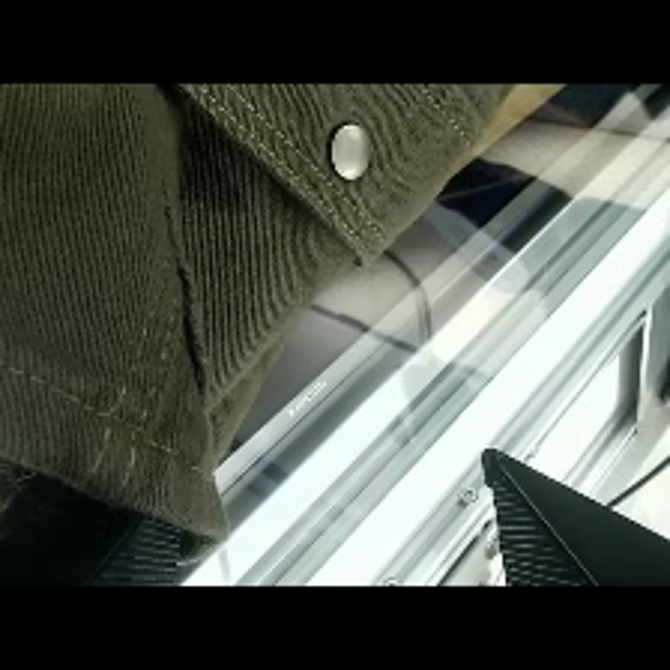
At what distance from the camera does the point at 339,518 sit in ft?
1.104

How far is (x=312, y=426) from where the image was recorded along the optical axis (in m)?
0.299

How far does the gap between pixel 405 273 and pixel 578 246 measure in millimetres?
164

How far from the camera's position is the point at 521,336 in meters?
0.410

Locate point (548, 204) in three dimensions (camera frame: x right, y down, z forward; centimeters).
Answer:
(12.5, -7.5, 38.0)

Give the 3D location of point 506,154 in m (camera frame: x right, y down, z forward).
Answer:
(0.091, -0.090, 0.337)

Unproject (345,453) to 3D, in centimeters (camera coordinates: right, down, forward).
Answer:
(1.5, 4.8, 32.3)

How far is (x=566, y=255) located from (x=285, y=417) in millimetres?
220

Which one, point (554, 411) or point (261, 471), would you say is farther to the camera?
point (554, 411)

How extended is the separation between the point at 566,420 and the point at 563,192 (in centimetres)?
18.6

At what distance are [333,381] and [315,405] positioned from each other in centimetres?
1.3

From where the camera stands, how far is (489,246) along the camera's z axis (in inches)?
13.83

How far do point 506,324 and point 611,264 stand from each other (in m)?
0.121

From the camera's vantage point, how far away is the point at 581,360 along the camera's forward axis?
48.7cm

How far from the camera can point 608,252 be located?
1.488 feet

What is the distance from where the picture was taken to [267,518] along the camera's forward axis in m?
0.296

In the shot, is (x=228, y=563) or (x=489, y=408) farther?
(x=489, y=408)

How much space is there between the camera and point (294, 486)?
0.303 m

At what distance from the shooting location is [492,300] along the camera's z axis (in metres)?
0.371

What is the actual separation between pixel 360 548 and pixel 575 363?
0.216 metres

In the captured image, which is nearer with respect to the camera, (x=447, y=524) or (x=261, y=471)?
(x=261, y=471)
